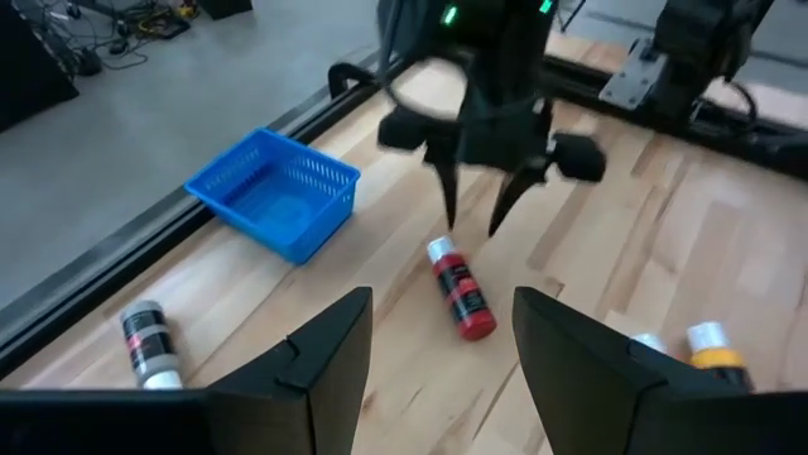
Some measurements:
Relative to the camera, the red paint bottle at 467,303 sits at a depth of 0.353 m.
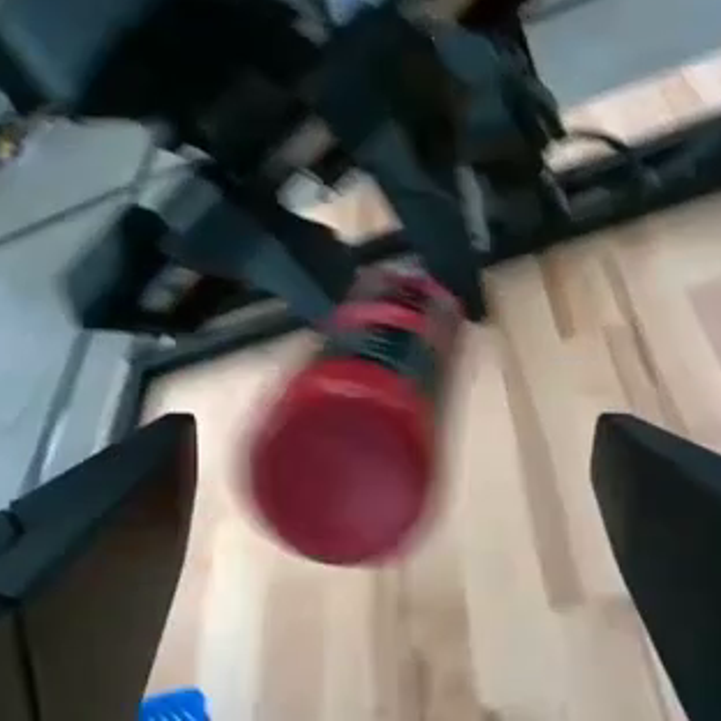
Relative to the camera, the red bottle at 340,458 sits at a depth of 0.117 m.
